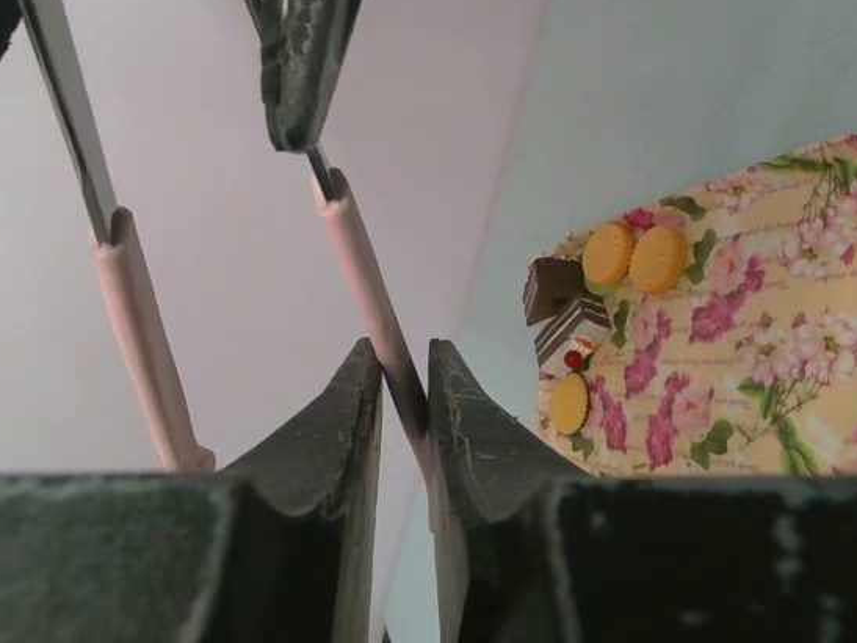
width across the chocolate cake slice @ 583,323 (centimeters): 4
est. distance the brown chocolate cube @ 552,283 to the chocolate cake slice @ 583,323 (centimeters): 5
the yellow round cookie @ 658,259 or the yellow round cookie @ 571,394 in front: yellow round cookie @ 658,259
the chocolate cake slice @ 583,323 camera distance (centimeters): 50
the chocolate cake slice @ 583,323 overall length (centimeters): 7
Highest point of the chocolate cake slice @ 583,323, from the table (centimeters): 3
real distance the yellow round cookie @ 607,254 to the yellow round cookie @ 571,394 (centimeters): 11
